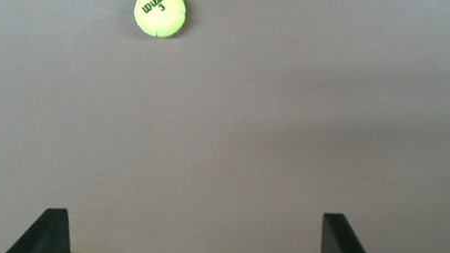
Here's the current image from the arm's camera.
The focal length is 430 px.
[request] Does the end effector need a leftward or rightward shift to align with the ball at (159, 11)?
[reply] left
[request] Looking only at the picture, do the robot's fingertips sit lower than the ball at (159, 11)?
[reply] yes
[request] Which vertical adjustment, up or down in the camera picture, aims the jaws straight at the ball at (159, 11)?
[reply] up
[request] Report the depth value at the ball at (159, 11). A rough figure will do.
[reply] 56 centimeters
